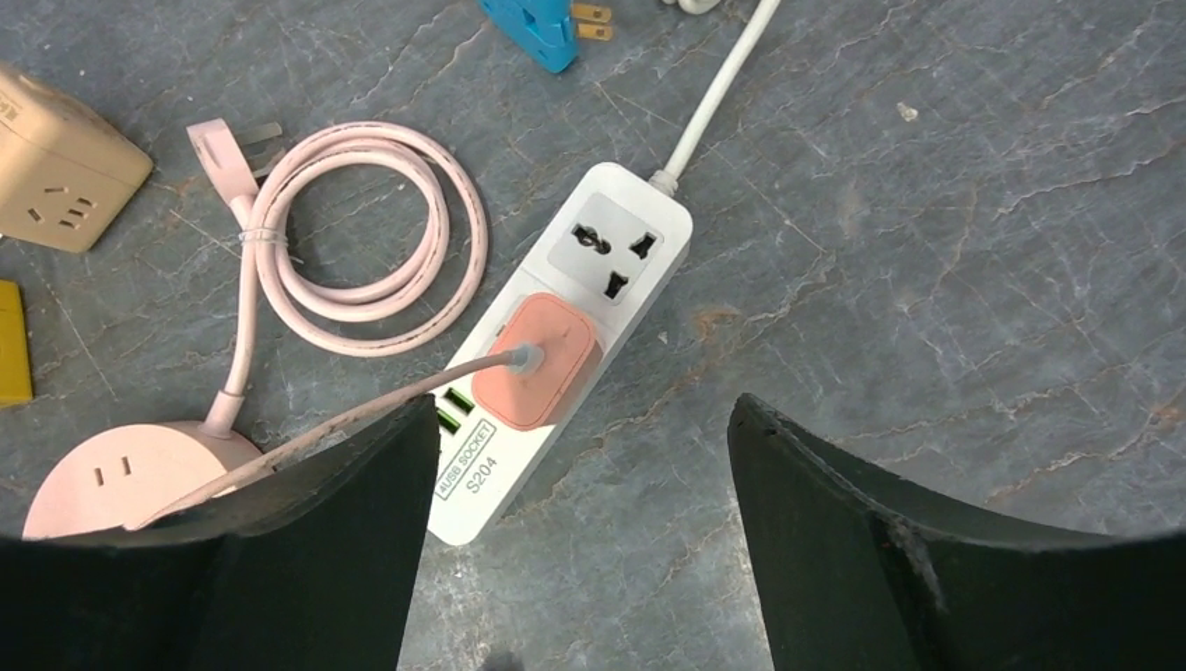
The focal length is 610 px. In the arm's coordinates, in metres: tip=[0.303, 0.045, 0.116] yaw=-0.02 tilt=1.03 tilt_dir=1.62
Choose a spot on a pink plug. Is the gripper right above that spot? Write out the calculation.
Pink plug: pixel (536, 366)
Spot straight below the gripper: (614, 412)
Offset right in the picture ≈ -0.019 m
Offset up in the picture ≈ 0.013 m
Picture right, in the arm's axes = (cos(yaw), sin(yaw)) = (cos(-0.02), sin(-0.02)) = (1.000, -0.020)
Picture up, in the arm's axes = (-sin(yaw), cos(yaw)) = (0.020, 1.000)
Move = offset right × picture right + offset up × picture up = -0.019 × (1.000, -0.020) + 0.013 × (0.020, 1.000) = (-0.019, 0.013) m
Goal = tip + move = (0.303, 0.045) + (-0.019, 0.013) = (0.284, 0.058) m
Length of the move = √((-0.019)² + 0.013²) = 0.023 m
Lined up (within 0.02 m)? 0.023 ≥ 0.02, so no
